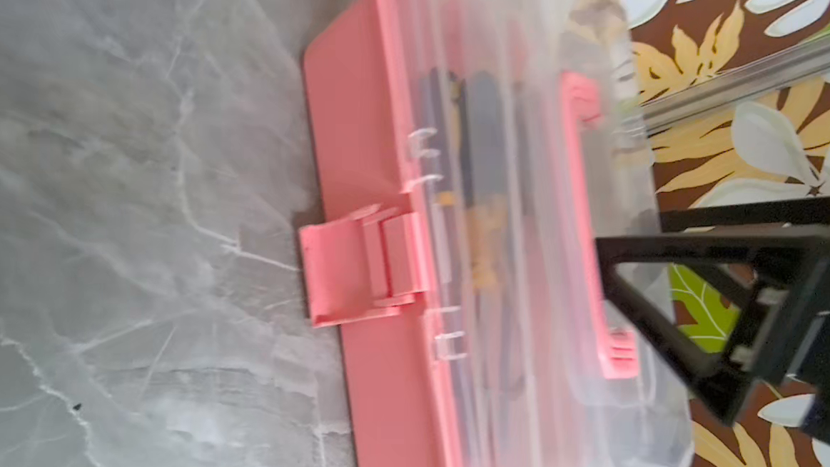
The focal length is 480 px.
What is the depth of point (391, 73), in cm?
21.3
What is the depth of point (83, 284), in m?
0.18
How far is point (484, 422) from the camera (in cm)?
20.1
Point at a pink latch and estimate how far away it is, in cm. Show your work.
Pixel: (360, 252)
Endpoints: (354, 212), (372, 318)
Apparent span = √((372 - 354)² + (318 - 212)²) = 108 px
Actual span ≈ 4.8 cm
Depth = focal length × actual span / apparent span = 480 × 4.8 / 108 = 21.3 cm
